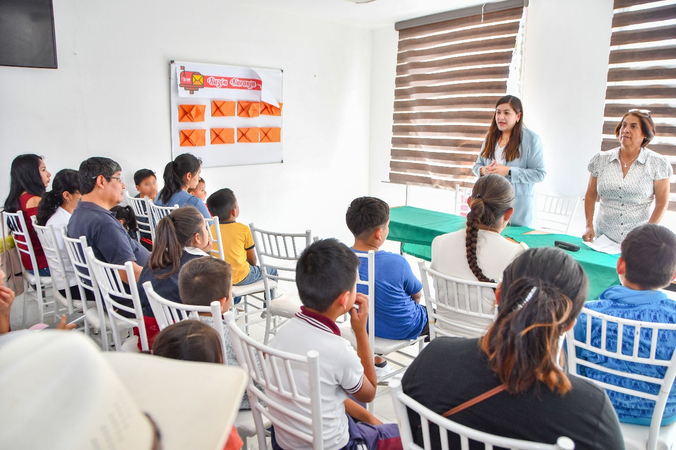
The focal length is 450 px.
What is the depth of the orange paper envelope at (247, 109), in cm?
456.6
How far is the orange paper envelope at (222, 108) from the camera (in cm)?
436.7
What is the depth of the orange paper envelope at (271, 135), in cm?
482.4
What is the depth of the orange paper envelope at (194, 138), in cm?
422.7
